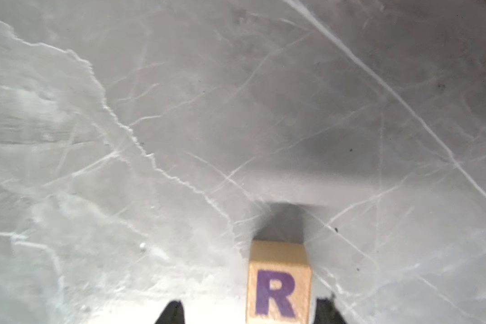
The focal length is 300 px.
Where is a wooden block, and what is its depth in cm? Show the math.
Pixel: (279, 271)
Edge pixels: (248, 283), (310, 287)
Size in pixels = sqrt((310 - 248)^2 + (287 - 283)^2) = 62 px
True size: about 2.9 cm
Distance = focal length * true size / size in pixels = 300 * 2.9 / 62 = 14.0 cm
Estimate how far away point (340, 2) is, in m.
0.17
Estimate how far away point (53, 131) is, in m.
0.18
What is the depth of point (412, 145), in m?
0.17
